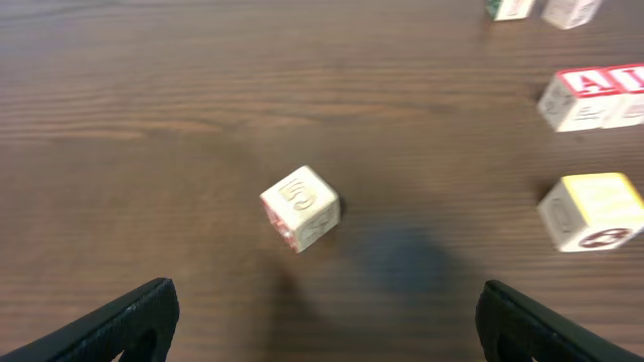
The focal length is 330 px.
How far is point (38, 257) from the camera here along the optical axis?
7.93 inches

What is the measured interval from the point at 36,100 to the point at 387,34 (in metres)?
0.342

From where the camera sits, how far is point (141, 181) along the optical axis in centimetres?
23.4

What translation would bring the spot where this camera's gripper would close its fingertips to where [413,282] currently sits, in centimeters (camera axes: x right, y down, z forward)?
(4.9, 2.0, 8.0)

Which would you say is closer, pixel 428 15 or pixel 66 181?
pixel 66 181

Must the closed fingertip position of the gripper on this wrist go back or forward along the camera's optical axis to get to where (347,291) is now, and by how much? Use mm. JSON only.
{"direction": "forward", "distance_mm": 80}

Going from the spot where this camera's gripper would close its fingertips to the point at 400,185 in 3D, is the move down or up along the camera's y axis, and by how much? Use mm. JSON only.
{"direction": "up", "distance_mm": 31}

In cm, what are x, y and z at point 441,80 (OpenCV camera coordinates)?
(9.8, -8.5, 27.4)

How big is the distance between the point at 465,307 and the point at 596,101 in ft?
0.537

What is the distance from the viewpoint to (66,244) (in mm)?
206

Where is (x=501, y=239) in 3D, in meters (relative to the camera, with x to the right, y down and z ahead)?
(0.101, 0.033, 0.186)

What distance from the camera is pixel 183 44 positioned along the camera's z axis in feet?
1.137

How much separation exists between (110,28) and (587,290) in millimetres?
504

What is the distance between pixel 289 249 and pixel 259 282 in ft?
0.081

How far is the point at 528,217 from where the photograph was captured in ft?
0.633

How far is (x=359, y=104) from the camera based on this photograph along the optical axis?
0.264 metres

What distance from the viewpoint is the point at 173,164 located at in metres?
0.241

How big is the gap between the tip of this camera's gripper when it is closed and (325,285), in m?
0.086

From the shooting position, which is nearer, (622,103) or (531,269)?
(531,269)

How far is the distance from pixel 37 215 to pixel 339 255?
0.209 metres

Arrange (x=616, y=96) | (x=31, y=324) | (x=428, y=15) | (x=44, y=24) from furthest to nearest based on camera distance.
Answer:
(x=44, y=24), (x=428, y=15), (x=616, y=96), (x=31, y=324)

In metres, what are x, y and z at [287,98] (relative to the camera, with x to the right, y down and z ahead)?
(-0.032, -0.071, 0.277)

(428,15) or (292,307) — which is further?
(428,15)

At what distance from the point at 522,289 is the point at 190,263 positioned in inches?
7.24

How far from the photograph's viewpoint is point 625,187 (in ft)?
0.542

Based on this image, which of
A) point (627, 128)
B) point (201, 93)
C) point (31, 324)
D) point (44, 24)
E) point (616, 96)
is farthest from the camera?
point (44, 24)

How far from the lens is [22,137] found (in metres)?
0.273
